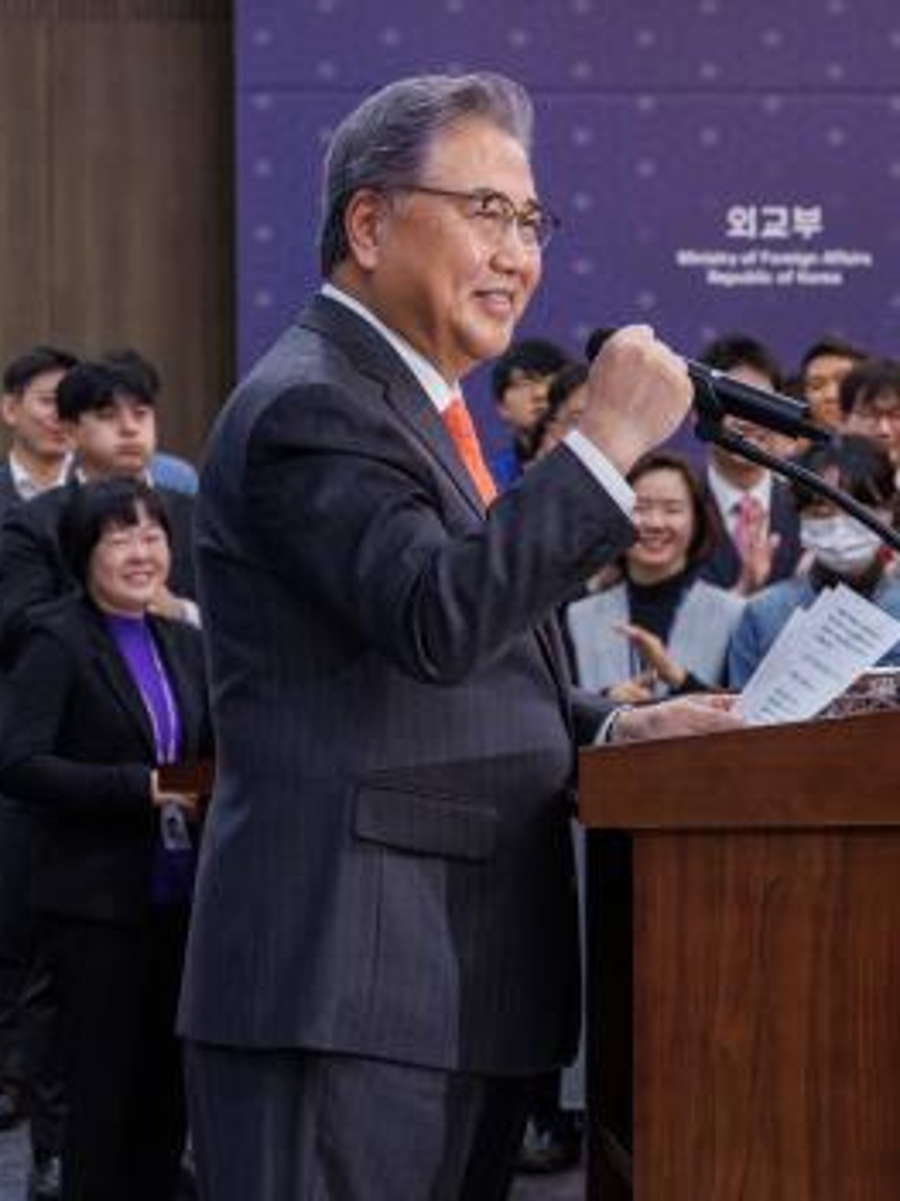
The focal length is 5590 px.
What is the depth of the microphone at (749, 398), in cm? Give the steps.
Edge pixels: (692, 386), (829, 437)
Real size parallel to the image plane: about 12.7 cm
Apparent size = sqrt((829 - 692)^2 + (437 - 386)^2) = 146 px
Depth = focal length * real size / apparent size = 5590 * 12.7 / 146 = 486.3 cm
